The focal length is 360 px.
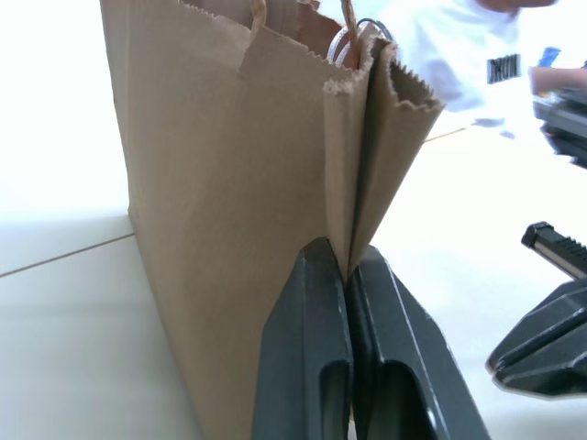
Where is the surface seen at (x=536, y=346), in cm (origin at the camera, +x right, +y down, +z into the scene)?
(8.3, 4.3, 12.2)

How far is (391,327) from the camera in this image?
62 millimetres

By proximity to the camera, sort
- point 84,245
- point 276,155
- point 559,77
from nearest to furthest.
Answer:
point 276,155 → point 84,245 → point 559,77

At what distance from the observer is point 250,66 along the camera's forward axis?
0.10 meters

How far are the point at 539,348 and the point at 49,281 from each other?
0.867ft

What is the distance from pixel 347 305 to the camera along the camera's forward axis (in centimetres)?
6.9

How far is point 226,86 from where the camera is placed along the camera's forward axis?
11.0cm

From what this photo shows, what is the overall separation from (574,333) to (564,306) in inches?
0.42

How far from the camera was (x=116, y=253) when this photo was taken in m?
0.26

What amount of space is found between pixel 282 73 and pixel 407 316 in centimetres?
6.8

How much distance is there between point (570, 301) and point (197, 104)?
147mm

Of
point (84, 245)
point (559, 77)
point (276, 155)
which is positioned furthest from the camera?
point (559, 77)

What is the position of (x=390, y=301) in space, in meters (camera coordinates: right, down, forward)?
(0.018, 0.015, 0.066)

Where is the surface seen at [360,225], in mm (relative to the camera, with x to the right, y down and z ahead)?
(13, 1, 70)

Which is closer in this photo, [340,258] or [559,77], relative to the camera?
[340,258]

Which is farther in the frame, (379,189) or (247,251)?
(247,251)

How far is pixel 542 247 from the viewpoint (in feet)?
0.63

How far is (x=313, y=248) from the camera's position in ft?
0.25

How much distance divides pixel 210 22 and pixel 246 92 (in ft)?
0.10

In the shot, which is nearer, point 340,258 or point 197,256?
point 340,258

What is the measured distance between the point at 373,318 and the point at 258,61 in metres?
0.08

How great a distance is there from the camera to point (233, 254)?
0.370 feet

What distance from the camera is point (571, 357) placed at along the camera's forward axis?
11.3 cm
